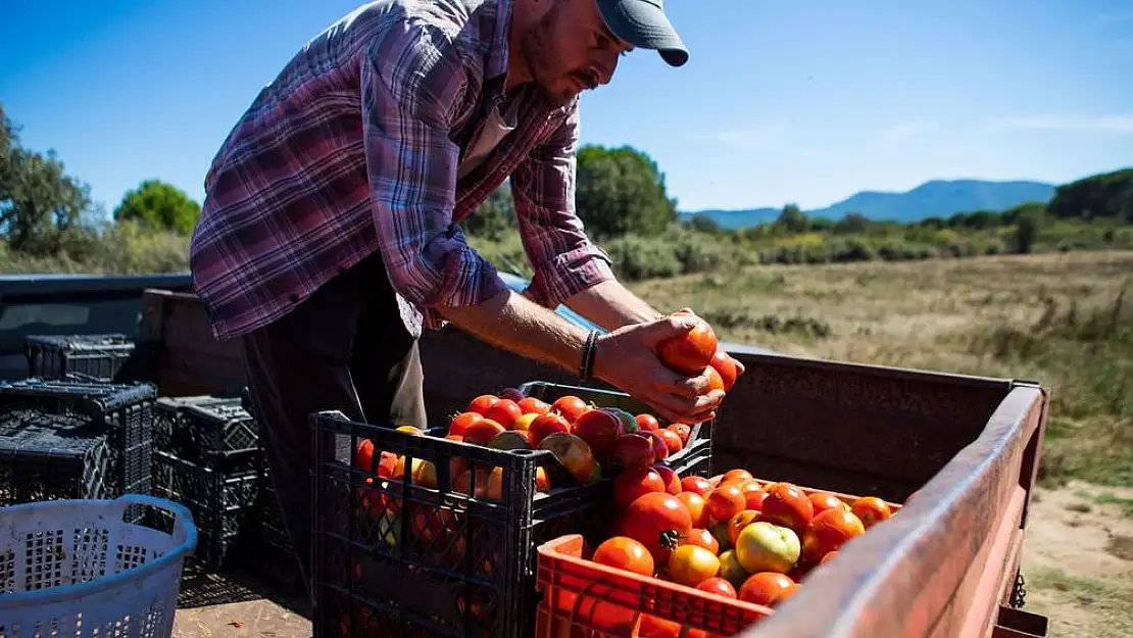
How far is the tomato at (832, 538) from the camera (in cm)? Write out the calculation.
Edges: (803, 557), (860, 519)
Real size ≈ 15.8 cm
Apparent size = √((860 − 803)² + (557 − 519)²) = 69 px
Focal length ≈ 870 px
Distance from the camera = focal length × real size ÷ apparent size = 870 × 15.8 ÷ 69 = 199.2 cm
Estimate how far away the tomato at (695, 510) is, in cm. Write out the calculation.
Edges: (686, 491), (705, 527)
Real size ≈ 10.4 cm
Apparent size = √((705 − 686)² + (527 − 491)²) = 41 px
Distance from the camera = focal length × real size ÷ apparent size = 870 × 10.4 ÷ 41 = 220.7 cm
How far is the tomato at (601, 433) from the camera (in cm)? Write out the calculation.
Edges: (581, 414), (612, 450)
Real size ≈ 12.2 cm
Apparent size = √((612 − 581)² + (450 − 414)²) = 48 px
Distance from the camera = focal length × real size ÷ apparent size = 870 × 12.2 ÷ 48 = 221.1 cm
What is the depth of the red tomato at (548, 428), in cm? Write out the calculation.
Edges: (529, 439), (569, 422)
Real size ≈ 11.3 cm
Apparent size = √((569 − 529)² + (439 − 422)²) = 43 px
Distance from the camera = focal length × real size ÷ apparent size = 870 × 11.3 ÷ 43 = 228.6 cm
